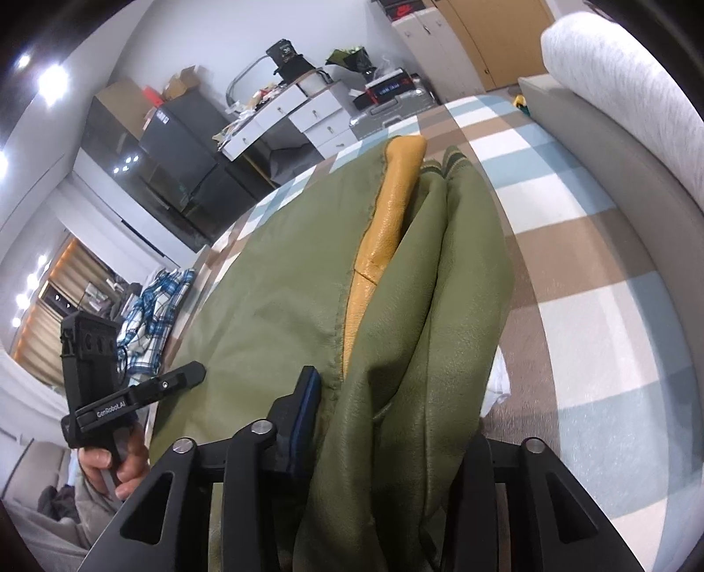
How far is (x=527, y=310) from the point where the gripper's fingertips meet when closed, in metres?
0.102

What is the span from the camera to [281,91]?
1.250 metres

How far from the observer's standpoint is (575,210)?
14.5 cm

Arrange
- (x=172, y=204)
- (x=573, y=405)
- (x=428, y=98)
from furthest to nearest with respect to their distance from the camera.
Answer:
1. (x=172, y=204)
2. (x=428, y=98)
3. (x=573, y=405)

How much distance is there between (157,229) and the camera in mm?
2081

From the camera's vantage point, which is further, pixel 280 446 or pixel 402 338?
pixel 402 338

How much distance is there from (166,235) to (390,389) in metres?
2.909

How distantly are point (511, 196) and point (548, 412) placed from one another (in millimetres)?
170

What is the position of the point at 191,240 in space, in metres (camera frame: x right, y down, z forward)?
(-1.699, -0.649, 2.333)

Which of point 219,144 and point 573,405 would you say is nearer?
point 573,405

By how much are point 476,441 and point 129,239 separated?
317.8 cm

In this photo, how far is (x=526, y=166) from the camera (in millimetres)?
198

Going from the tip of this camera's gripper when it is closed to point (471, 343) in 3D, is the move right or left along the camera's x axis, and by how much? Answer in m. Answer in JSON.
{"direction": "right", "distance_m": 0.037}

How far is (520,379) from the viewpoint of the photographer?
11.9cm

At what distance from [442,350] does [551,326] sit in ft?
0.279

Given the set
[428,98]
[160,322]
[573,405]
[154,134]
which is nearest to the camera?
[573,405]

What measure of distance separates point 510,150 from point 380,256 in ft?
0.738

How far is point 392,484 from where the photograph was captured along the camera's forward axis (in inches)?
2.78

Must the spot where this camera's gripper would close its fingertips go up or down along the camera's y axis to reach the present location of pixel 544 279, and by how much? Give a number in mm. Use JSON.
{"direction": "up", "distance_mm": 52}

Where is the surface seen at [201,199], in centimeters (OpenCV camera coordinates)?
(-136.1, -90.6, 194.5)

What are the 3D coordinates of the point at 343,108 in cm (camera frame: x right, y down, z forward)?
(-9.4, -118.0, 133.7)

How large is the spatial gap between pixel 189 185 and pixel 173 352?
197.9 cm

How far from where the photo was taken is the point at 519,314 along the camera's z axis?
0.452ft

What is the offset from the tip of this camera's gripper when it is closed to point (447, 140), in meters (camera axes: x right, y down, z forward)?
(0.117, -0.256, 0.175)

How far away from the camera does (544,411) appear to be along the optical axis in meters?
0.102

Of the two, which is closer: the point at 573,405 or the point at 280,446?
the point at 280,446

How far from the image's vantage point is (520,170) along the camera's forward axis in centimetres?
20.0
